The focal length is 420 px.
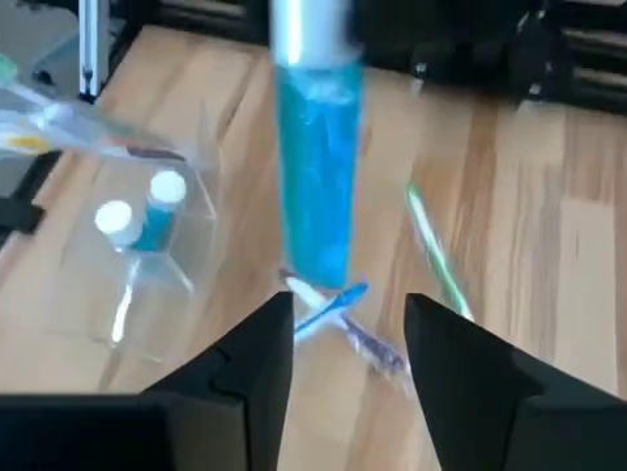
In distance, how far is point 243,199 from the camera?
37.3cm

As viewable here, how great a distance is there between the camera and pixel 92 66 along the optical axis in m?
0.42

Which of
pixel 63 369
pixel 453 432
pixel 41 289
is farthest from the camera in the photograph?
pixel 41 289

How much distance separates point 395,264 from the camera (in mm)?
345

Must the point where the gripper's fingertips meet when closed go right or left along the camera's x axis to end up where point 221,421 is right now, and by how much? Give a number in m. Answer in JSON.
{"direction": "left", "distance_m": 0.020}

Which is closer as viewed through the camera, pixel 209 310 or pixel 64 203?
pixel 209 310

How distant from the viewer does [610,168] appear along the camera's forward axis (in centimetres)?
38.4

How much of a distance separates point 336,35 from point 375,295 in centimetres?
25.8

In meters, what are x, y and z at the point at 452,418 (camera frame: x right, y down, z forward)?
(0.025, 0.033, 0.077)

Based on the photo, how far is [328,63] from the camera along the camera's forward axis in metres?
0.10

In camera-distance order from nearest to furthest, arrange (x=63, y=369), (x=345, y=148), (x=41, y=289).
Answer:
(x=345, y=148), (x=63, y=369), (x=41, y=289)

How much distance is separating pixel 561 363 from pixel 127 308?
1.089 ft

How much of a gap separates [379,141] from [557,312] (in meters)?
0.21

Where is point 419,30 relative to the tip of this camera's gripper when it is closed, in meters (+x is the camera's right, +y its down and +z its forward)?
(0.022, -0.079, 0.015)

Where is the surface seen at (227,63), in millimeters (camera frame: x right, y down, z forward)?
(-90, -181, 445)

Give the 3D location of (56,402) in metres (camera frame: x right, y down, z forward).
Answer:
(-0.021, 0.014, 0.035)

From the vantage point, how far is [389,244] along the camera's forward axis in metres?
0.35

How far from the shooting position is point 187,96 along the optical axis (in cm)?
42.6

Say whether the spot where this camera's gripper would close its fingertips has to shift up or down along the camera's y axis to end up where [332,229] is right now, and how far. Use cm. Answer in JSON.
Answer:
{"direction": "up", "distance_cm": 2.1}

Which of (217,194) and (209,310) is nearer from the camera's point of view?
(209,310)

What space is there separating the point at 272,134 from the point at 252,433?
365 millimetres

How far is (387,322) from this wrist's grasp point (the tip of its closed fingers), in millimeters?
226

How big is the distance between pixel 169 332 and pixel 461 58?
364mm

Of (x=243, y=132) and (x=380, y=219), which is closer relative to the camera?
(x=380, y=219)

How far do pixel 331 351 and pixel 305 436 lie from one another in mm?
61

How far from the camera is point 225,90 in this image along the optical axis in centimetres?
42.9

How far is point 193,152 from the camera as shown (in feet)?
1.07
